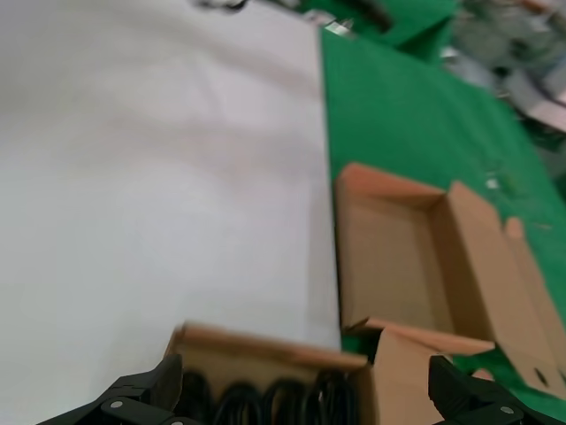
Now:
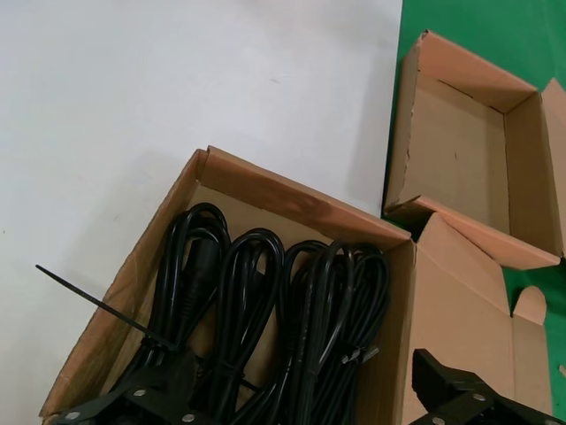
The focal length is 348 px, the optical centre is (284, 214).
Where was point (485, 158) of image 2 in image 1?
[418, 255]
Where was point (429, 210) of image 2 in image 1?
[378, 328]
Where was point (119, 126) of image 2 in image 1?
[99, 307]
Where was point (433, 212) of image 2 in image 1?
[382, 329]
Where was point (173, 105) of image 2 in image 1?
[145, 275]
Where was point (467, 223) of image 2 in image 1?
[412, 332]
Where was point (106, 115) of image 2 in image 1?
[86, 300]
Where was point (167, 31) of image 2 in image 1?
[132, 206]
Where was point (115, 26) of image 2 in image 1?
[86, 212]
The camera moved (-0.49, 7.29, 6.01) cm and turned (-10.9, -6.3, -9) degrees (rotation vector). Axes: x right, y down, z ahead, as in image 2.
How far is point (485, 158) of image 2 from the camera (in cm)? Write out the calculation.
Match in image 1: (418, 255)
Lens distortion: small
With the camera's turn undone = (418, 255) rotated by (10.9, 6.3, 9) degrees = (459, 214)
Shift in y = 214 - 158 = 56 px
Pixels from centre = 214 - 214 = 0 px
Depth = (focal length * move down - pixels from centre * move ahead) / shift = (348 * 7.29 - 0 * 6.01) / 56 = (2536.92 - 0) / 56 = 2536.92 / 56 = 45.3 cm
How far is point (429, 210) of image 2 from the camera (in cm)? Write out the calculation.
Match in image 1: (378, 328)
Lens distortion: small
With the camera's turn undone = (378, 328) rotated by (10.9, 6.3, 9) degrees = (401, 277)
Shift in y = 277 - 210 = 67 px
Pixels from centre = 277 - 214 = 63 px
Depth = (focal length * move down - pixels from centre * move ahead) / shift = (348 * 7.29 - 63 * 6.01) / 67 = (2536.92 - 378.63) / 67 = 2158.29 / 67 = 32.2 cm
